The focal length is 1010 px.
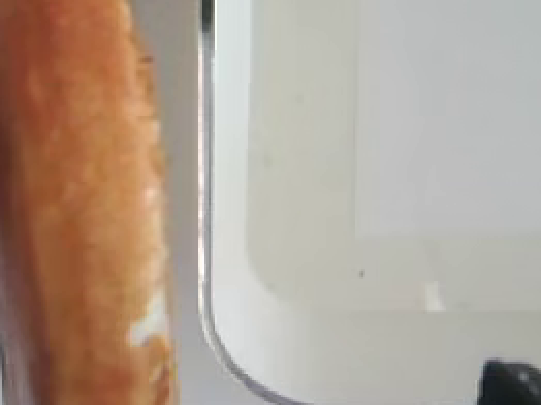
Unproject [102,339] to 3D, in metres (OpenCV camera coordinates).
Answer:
(-0.020, 0.016, 0.119)

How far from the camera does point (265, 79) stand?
0.678ft

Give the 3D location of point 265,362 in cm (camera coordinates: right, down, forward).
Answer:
(-0.1, 3.4, 21.7)

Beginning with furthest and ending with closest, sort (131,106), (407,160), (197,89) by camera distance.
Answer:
(407,160) > (197,89) > (131,106)

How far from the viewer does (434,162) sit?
21.9cm

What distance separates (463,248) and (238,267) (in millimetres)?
50

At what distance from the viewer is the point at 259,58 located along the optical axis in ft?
0.67

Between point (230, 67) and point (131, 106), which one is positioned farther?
point (230, 67)

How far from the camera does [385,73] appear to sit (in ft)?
0.69

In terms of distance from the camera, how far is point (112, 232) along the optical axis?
0.381 feet

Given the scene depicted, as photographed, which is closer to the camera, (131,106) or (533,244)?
(131,106)

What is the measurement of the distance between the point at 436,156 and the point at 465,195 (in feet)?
0.04

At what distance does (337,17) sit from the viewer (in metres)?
0.20

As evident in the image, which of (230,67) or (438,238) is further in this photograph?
(438,238)

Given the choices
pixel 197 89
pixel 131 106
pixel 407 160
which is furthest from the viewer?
pixel 407 160

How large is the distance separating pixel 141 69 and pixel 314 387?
0.376ft

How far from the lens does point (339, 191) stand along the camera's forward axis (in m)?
0.22

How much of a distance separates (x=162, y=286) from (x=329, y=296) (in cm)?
11.5

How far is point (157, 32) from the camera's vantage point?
0.650 ft

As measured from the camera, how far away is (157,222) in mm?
120

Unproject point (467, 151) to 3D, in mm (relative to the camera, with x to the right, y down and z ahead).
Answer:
(42, -11, 219)

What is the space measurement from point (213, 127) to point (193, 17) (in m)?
0.02
